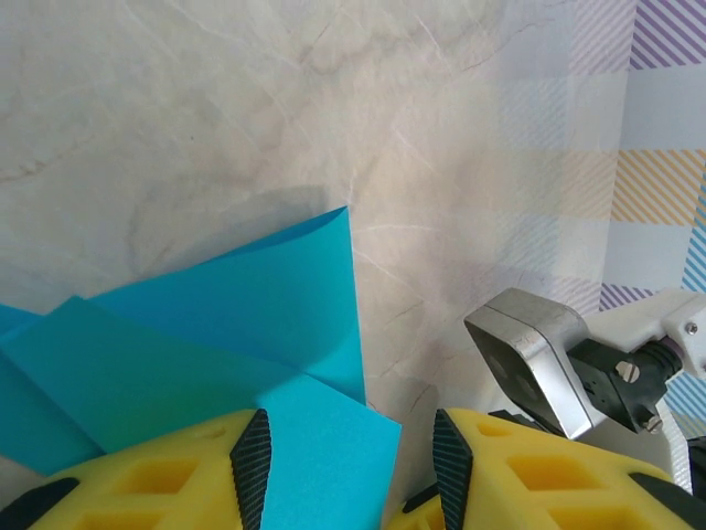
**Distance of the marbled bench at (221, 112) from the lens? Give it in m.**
~0.080 meters

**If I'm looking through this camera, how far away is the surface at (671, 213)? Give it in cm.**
~49.7 centimeters

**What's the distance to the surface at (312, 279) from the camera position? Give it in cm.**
~10.3 centimeters

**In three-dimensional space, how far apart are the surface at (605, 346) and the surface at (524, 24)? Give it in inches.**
~5.8 inches

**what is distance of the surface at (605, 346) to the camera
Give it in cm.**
~12.3 centimeters

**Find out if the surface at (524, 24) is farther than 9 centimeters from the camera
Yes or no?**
Yes

